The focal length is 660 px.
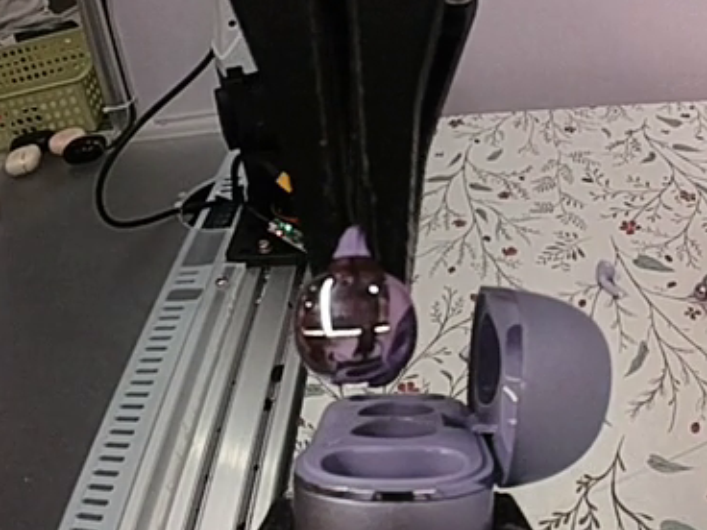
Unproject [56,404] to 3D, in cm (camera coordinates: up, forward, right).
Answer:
(-10.3, 42.9, -21.0)

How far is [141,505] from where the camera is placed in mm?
357

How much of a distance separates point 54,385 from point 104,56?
1.483 ft

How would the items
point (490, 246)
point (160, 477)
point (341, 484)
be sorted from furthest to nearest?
point (490, 246) → point (160, 477) → point (341, 484)

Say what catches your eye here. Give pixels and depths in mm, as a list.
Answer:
- earbud (354, 323): 93 mm
- lavender charging case (387, 500): 77 mm

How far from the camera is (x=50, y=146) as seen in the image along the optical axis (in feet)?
2.460

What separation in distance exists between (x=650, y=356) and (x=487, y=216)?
0.649 feet

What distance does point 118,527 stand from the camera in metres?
0.346

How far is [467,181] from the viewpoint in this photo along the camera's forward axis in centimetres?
59.1

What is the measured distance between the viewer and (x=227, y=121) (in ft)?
1.710

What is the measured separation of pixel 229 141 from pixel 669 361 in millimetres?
380

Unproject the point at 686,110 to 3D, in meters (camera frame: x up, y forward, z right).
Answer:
(0.165, 0.648, 0.370)

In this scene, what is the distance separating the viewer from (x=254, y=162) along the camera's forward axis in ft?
1.812

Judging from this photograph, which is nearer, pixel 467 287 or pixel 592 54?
pixel 467 287

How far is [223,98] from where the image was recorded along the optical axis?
50.8 centimetres

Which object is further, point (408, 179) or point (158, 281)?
point (158, 281)

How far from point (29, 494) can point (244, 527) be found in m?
0.147

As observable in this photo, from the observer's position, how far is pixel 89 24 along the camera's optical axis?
0.703 meters
